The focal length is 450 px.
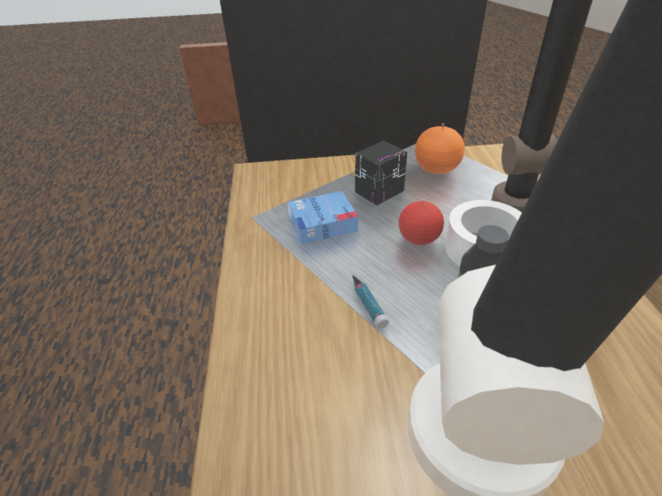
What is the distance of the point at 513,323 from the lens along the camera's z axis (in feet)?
0.927

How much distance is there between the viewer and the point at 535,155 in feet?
2.009

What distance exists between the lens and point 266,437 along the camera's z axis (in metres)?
0.434

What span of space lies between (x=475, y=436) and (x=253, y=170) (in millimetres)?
621

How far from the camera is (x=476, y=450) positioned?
1.103 feet

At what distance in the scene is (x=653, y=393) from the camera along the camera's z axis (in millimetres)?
457

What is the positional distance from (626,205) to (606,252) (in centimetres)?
2.8

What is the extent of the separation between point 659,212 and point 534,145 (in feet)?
1.447

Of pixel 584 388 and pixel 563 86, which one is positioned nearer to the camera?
pixel 584 388

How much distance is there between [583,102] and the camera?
218mm

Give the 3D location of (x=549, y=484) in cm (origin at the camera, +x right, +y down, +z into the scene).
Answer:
(17.8, 19.3, 36.4)

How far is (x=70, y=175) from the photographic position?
6.990ft

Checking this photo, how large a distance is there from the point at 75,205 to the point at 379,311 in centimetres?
184.6

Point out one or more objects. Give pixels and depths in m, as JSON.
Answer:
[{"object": "box", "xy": [380, 172], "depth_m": 0.683}, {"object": "marker", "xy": [370, 303], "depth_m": 0.540}]

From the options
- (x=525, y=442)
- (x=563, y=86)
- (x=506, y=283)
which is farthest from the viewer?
(x=563, y=86)

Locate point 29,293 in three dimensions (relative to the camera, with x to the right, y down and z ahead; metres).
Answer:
(-1.038, 0.158, 1.533)

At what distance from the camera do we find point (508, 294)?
280 mm

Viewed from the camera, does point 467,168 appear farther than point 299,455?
Yes
